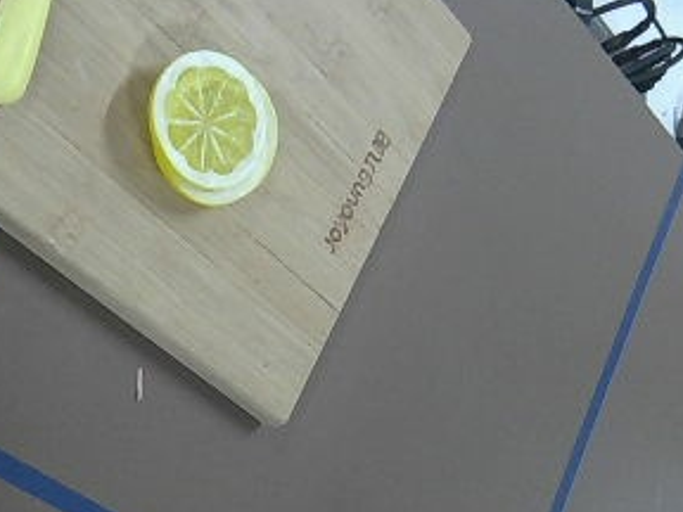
I'm wondering how far the spot at (473, 389) is from the spot at (461, 183). I need it in centimeters. That's roughly 11.5 centimetres.
Can you tell how far the spot at (84, 496) is from the camera, in centimeters? About 45.7 centimetres.
By how much does the camera's distance to the spot at (601, 408) exceed its distance to the spot at (276, 214), in centimeters? The spot at (601, 408) is 18.9 centimetres farther back.
Say how much deeper the spot at (461, 152) sits than the spot at (162, 143). I need it in centimeters. About 17.2 centimetres.
i need the depth for the spot at (461, 183)
I need it in centimeters. It's roughly 62.3 centimetres from the lens.
the depth at the spot at (473, 389), in centimeters? It's roughly 62.4 centimetres from the lens.
